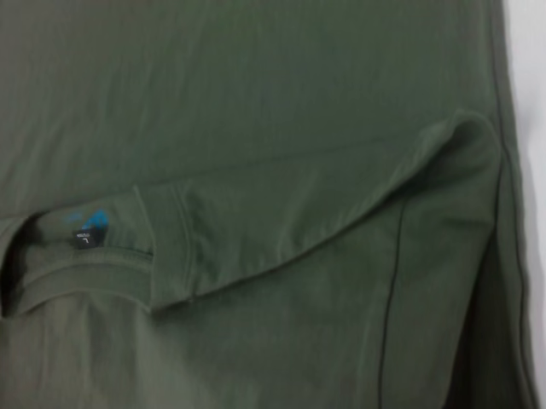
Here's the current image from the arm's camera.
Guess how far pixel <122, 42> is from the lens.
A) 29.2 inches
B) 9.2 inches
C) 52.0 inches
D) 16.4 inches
D) 16.4 inches
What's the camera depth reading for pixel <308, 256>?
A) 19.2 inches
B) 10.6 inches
B) 10.6 inches
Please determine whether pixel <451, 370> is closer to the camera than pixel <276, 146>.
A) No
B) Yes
B) Yes
